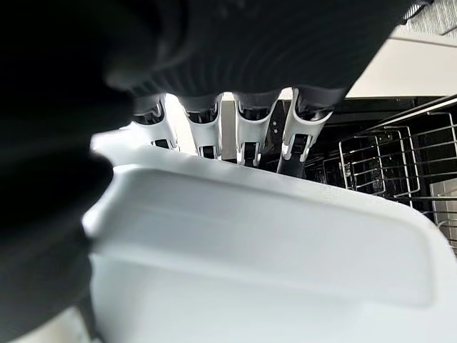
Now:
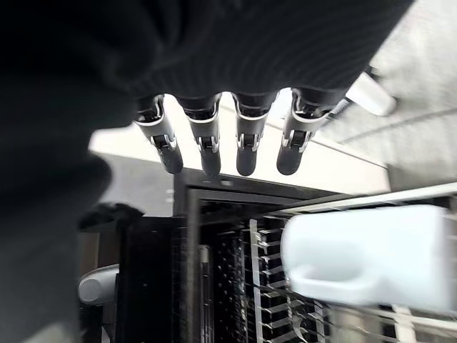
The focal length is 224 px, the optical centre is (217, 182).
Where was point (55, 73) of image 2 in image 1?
on the gripper
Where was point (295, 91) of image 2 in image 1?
on the gripper
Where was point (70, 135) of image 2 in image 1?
on the gripper
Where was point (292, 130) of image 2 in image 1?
on the gripper
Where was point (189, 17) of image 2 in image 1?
on the gripper
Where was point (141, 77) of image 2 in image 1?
on the gripper
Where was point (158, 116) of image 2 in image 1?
on the gripper
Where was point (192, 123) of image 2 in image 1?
on the gripper
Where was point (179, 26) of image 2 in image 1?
on the gripper
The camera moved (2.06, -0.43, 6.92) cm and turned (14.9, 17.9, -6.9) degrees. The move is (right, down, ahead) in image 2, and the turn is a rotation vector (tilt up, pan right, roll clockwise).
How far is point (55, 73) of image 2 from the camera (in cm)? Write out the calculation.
Match in image 1: it moves with the camera, so can't triangulate
Depth by eye ≈ 4.5 cm
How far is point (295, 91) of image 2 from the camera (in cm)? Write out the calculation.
Match in image 1: it moves with the camera, so can't triangulate
Depth by eye ≈ 8.7 cm
